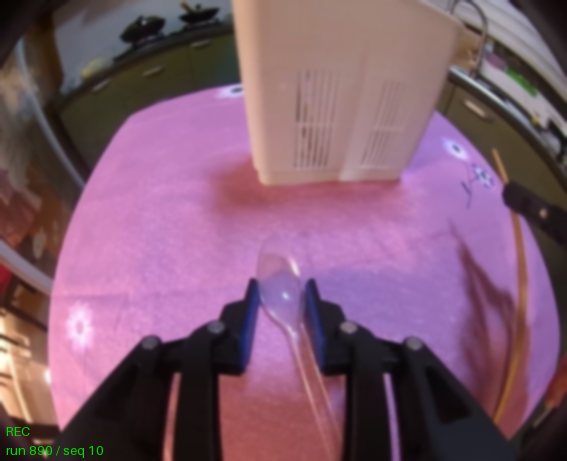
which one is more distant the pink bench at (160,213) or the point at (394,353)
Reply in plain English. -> Between the pink bench at (160,213) and the point at (394,353), the one lying at greater depth is the pink bench at (160,213).
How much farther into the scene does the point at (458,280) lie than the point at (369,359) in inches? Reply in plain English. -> From the camera, the point at (458,280) is more distant than the point at (369,359) by 2.6 inches.
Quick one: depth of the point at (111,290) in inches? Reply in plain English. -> The camera is separated from the point at (111,290) by 4.9 inches.
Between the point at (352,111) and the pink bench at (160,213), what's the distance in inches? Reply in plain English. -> Taking depth into account, the point at (352,111) and the pink bench at (160,213) are 6.5 inches apart.
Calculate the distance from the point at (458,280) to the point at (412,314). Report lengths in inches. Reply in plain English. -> The direct distance between the point at (458,280) and the point at (412,314) works out to 2.2 inches.
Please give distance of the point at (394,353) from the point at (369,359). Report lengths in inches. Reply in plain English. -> Measured in 3D, the distance from the point at (394,353) to the point at (369,359) is 0.6 inches.
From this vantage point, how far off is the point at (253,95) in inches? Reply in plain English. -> The point at (253,95) has a depth from the camera of 4.2 inches.
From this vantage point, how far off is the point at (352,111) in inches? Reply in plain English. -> The camera is separated from the point at (352,111) by 4.6 inches.
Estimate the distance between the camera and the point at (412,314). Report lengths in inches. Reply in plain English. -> The camera is separated from the point at (412,314) by 4.6 inches.
